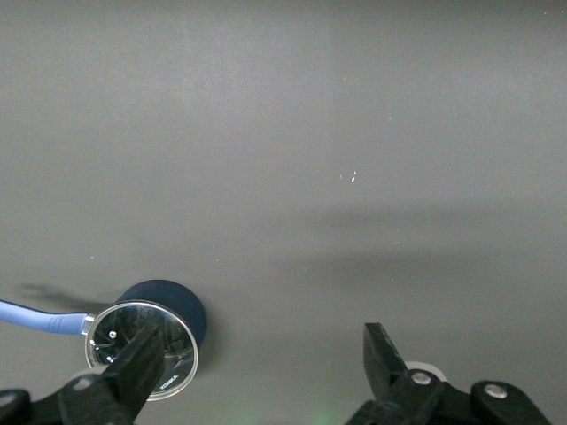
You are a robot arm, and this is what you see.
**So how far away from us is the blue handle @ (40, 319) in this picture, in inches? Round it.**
I'd say 20 in.

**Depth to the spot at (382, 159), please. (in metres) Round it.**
Its depth is about 0.52 m.

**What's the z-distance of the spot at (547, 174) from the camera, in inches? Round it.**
Close to 21 in.

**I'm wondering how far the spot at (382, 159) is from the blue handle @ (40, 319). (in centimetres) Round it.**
It comes to 56 cm.

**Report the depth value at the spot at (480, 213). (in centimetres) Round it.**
About 54 cm.

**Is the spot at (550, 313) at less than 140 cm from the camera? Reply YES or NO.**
YES

